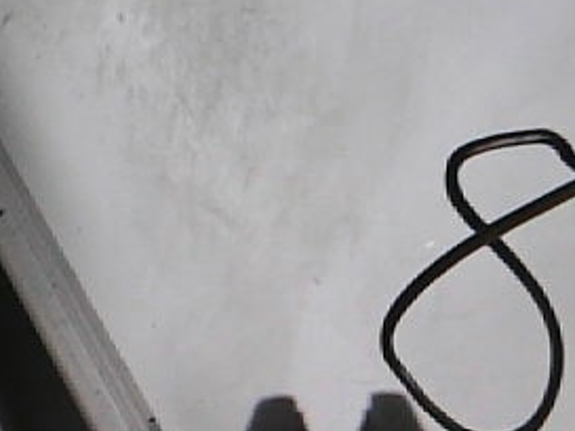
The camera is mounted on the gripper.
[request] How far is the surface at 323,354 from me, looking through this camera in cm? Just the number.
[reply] 30.0
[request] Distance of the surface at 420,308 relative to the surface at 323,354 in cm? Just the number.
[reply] 3.3
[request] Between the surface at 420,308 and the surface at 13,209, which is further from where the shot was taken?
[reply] surface at 13,209
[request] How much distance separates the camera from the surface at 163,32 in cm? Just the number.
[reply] 34.2
